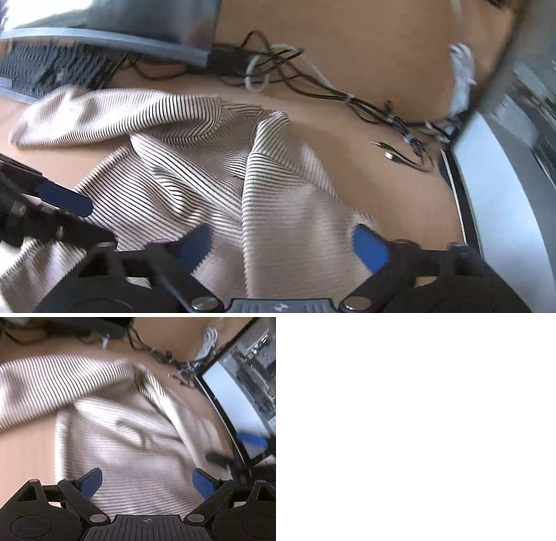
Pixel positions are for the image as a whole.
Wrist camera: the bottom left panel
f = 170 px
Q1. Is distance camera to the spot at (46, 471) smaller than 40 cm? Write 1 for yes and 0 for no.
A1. 1

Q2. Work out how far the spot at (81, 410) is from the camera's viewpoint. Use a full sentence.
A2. In this image, the depth of the spot at (81, 410) is roughly 21.3 cm.

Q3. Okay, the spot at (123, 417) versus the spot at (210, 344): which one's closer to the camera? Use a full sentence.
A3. The spot at (123, 417) and the spot at (210, 344) differ in depth, and the closer of them is the spot at (123, 417).

